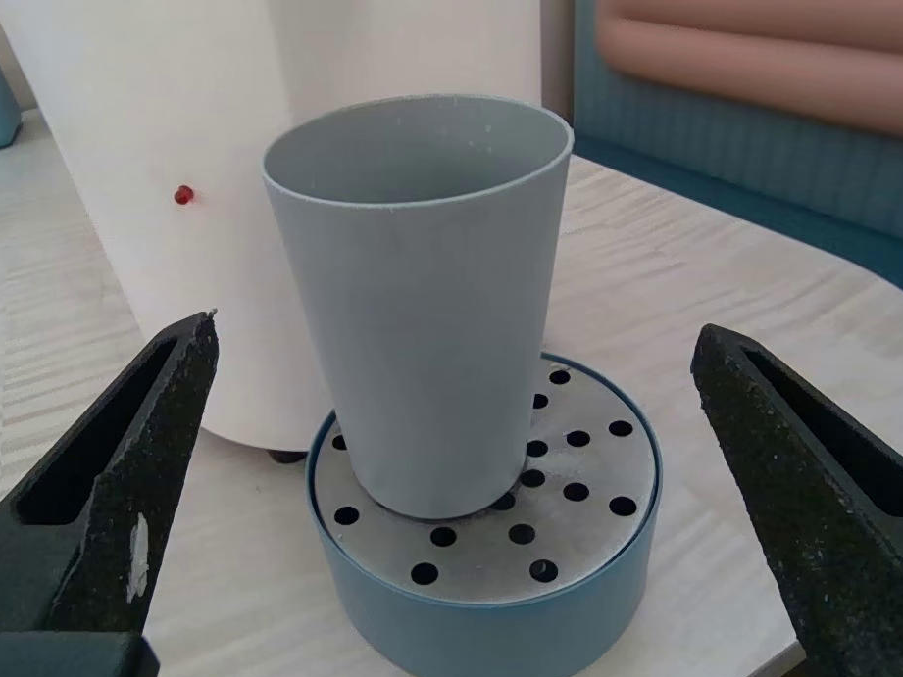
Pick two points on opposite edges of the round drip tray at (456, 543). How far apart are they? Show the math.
Physical span ~ 10.8 cm
Opposite edges: (334, 578), (661, 487)
Apparent span = sqrt((661 - 334)**2 + (578 - 487)**2) = 339 px
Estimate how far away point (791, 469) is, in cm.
9.4
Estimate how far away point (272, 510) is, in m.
0.28
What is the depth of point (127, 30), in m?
0.19
